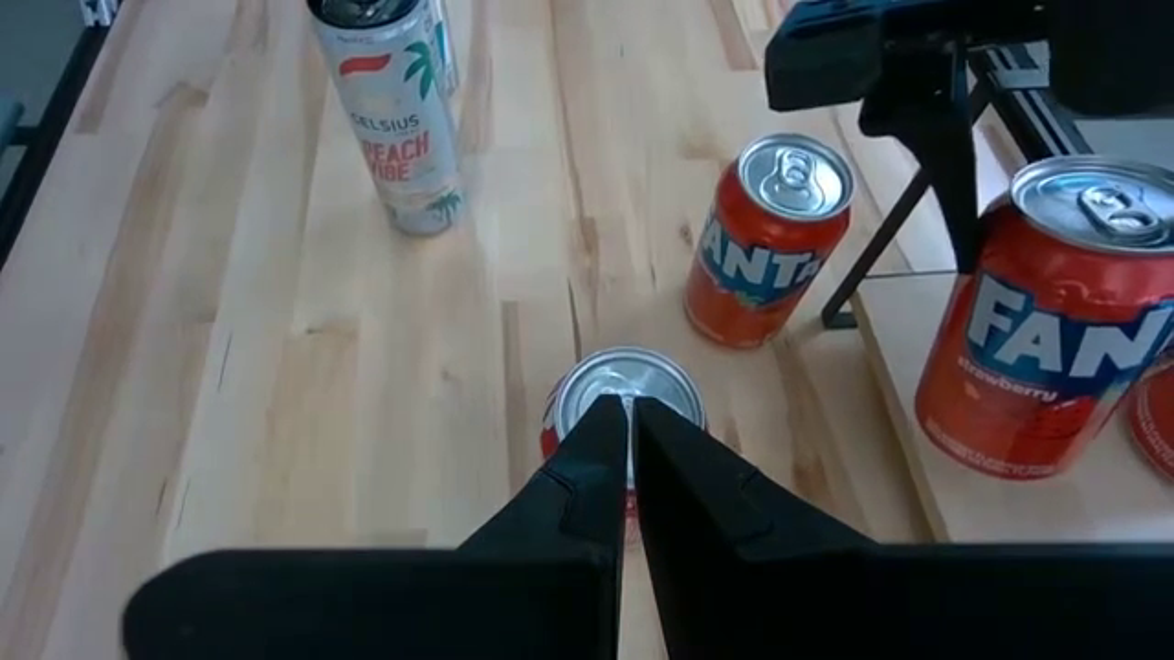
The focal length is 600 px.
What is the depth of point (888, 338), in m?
0.323
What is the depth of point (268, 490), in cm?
31.8
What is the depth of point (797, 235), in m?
0.268
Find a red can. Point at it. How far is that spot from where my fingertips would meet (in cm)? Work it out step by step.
Where the fingertips would meet: pixel (641, 427), depth ≈ 10.9 cm
Red can: pixel (1053, 332), depth ≈ 19.7 cm
Ahead = object depth − fingertip depth = 19.7 − 10.9 = 8.8 cm
Right of the fingertips ≈ 14.6 cm
Down from the fingertips ≈ -1.6 cm
Straight-line distance = √(ahead² + right² + down²) = √(8.8² + 14.6² + (-1.6)²) = 17.1 cm
